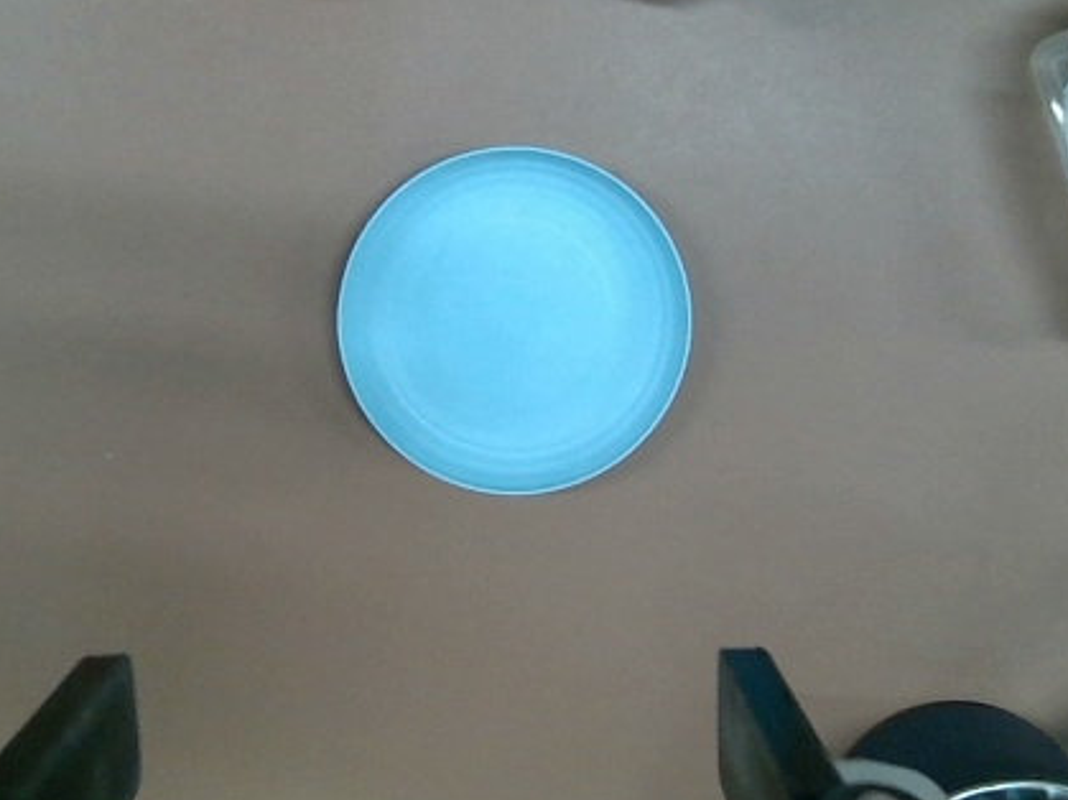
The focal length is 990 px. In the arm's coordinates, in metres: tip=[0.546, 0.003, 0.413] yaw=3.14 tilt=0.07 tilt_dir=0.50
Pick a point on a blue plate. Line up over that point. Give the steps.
Blue plate: at (516, 312)
Going straight down, the gripper lands at: (511, 302)
Gap right in the image ≈ 0.003 m
Gap up in the image ≈ -0.006 m
Image right, in the arm's axes = (cos(yaw), sin(yaw)) = (cos(3.14), sin(3.14)) = (-1.000, 0.002)
Image up, in the arm's axes = (-sin(yaw), cos(yaw)) = (-0.002, -1.000)
Move = gap right × image right + gap up × image up = 0.003 × (-1.000, 0.002) + (-0.006) × (-0.002, -1.000) = (-0.003, 0.006) m
Target = tip + move = (0.546, 0.003) + (-0.003, 0.006) = (0.543, 0.009) m
Length of the move = √((-0.003)² + 0.006²) = 0.007 m
Lined up before the move (within 0.02 m)? 0.007 < 0.02, so yes
